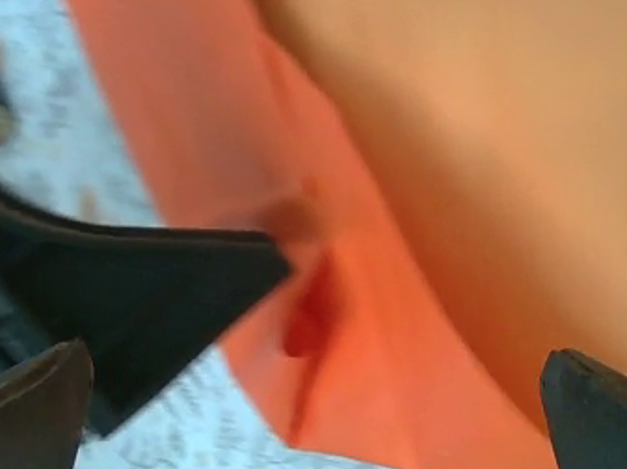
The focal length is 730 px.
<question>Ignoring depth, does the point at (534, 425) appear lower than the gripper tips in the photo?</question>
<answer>yes</answer>
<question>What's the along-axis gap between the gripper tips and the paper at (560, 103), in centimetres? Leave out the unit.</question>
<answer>7.3</answer>
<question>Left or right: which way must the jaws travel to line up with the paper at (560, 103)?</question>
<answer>right</answer>
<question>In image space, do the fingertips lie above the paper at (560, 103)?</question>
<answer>no</answer>
